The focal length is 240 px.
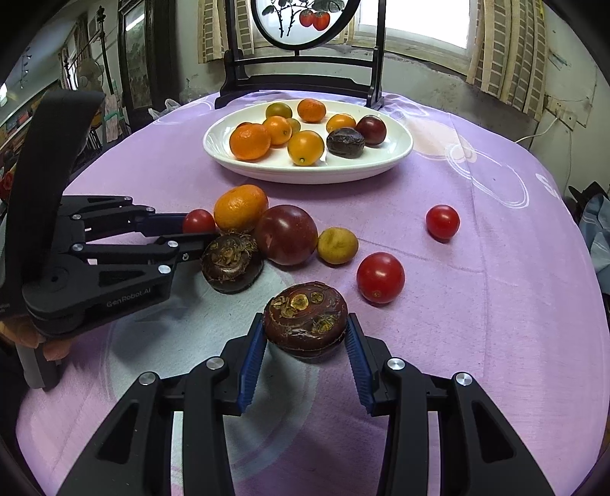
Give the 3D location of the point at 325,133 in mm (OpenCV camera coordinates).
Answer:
(27, -175, 291)

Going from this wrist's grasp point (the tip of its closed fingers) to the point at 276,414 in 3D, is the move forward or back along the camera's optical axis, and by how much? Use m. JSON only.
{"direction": "back", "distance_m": 0.025}

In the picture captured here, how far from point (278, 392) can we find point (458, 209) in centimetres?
23.0

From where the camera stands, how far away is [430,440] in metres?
0.088

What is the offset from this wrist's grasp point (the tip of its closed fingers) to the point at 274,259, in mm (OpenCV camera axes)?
(-21, -37, 22)

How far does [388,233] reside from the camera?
183 mm

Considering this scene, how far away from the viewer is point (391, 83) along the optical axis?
75.5cm

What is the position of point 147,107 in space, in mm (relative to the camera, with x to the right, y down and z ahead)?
(-1064, -1026, 1059)

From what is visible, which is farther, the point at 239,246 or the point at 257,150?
the point at 257,150

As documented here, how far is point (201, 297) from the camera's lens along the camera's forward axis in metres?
0.148

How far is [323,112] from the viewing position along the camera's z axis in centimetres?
30.5

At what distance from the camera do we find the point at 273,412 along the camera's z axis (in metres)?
0.105

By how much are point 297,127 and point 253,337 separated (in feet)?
0.887

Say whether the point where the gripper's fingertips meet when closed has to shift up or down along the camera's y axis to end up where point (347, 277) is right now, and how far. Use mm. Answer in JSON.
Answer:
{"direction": "up", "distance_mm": 25}

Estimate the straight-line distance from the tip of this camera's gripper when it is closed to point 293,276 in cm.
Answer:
3.9

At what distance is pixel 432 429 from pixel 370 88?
47.2 cm

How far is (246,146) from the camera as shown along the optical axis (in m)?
0.215

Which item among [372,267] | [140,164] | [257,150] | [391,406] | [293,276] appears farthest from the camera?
[140,164]

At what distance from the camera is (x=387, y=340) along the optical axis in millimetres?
130

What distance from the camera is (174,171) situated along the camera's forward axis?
0.822 ft

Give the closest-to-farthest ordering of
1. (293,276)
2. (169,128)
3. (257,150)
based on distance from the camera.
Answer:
(293,276)
(257,150)
(169,128)

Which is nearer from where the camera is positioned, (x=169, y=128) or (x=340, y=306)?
(x=340, y=306)

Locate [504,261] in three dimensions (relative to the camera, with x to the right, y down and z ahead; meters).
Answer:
(0.182, 0.001, 0.159)

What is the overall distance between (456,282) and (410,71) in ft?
3.318

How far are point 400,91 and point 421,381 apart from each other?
1.106m

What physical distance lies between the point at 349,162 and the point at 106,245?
23.3 centimetres

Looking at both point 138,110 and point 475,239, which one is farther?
point 138,110
